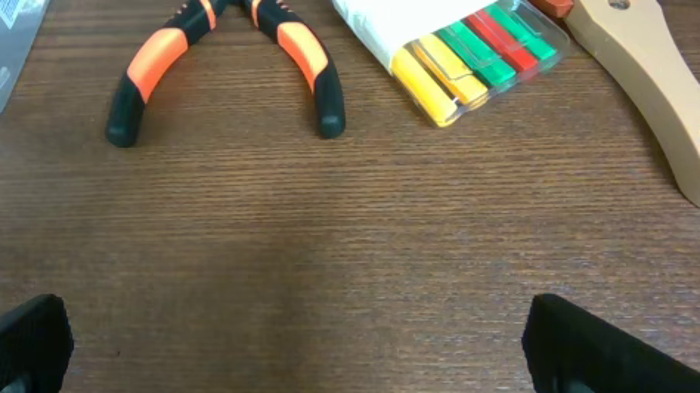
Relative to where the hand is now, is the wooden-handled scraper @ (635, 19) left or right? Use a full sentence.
To bring the tool in line with the wooden-handled scraper @ (635, 19), nudge it right.

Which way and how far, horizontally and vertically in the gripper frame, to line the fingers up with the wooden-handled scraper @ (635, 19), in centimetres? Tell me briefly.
Go 16.1cm to the right and 3.1cm up.

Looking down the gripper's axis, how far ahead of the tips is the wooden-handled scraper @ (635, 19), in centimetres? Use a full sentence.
To be level with the wooden-handled scraper @ (635, 19), the gripper must still advance 15.7cm.

